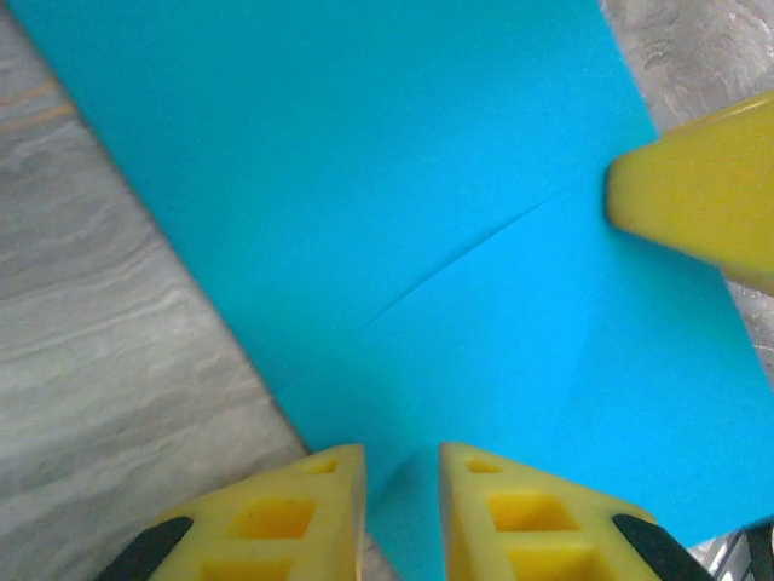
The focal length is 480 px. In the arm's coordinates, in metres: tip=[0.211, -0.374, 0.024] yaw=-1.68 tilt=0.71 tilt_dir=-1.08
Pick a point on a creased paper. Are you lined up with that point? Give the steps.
Creased paper: pixel (399, 182)
Spot straight below the gripper: (383, 459)
Gap right in the picture ~ 0.002 m
Gap up in the picture ~ 0.057 m
Picture right, in the arm's axes = (cos(yaw), sin(yaw)) = (cos(-1.68), sin(-1.68)) = (-0.109, -0.994)
Picture up, in the arm's axes = (-sin(yaw), cos(yaw)) = (0.994, -0.109)
Move = gap right * picture right + gap up * picture up = 0.002 * (-0.109, -0.994) + 0.057 * (0.994, -0.109) = (0.056, -0.008) m
New position = tip + move = (0.211, -0.374) + (0.056, -0.008) = (0.267, -0.382) m
Distance to move = sqrt(0.056**2 + (-0.008)**2) = 0.057 m
Lined up (within 0.02 m)? 0.057 >= 0.02, so no
